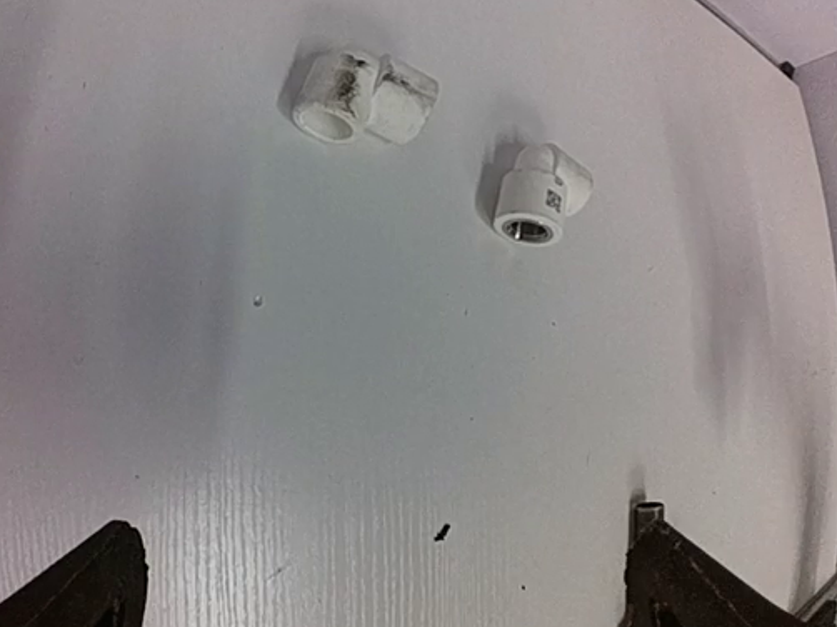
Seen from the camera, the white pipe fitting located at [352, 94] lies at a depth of 24.0 centimeters.
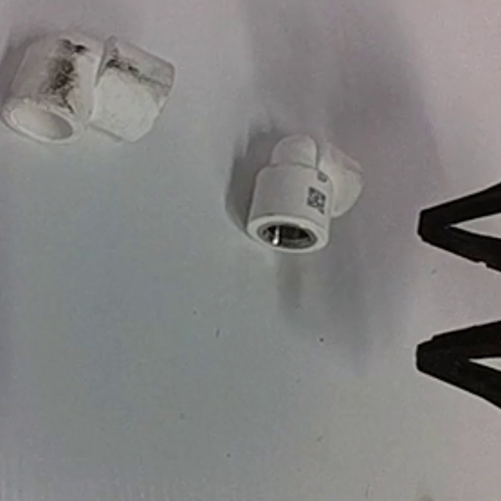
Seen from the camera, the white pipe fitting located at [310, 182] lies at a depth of 26.7 centimeters.
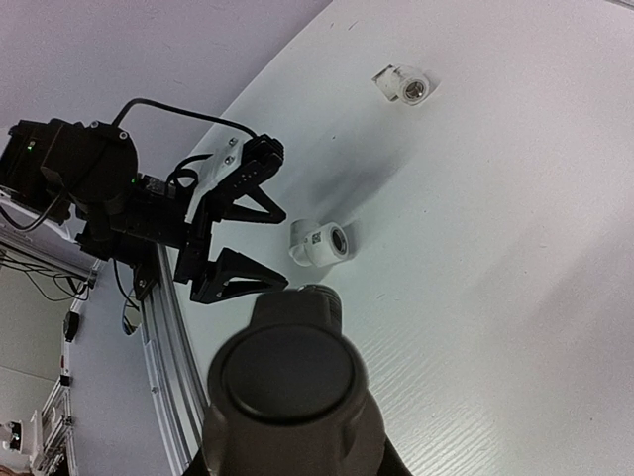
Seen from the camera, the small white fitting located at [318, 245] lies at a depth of 31.8 centimeters.
